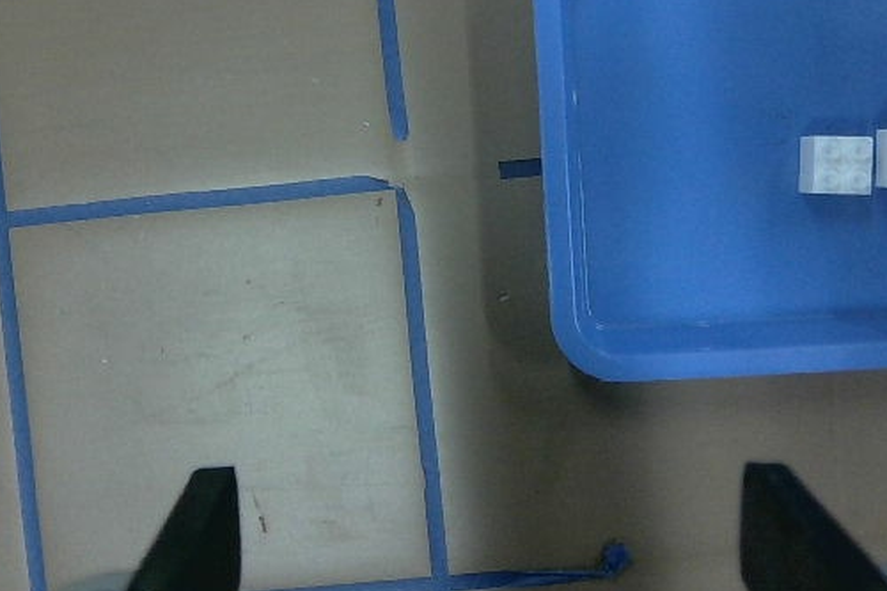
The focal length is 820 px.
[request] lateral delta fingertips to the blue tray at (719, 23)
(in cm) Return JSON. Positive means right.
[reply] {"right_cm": 15.1}
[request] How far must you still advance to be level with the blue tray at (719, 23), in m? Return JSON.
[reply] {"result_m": 0.328}
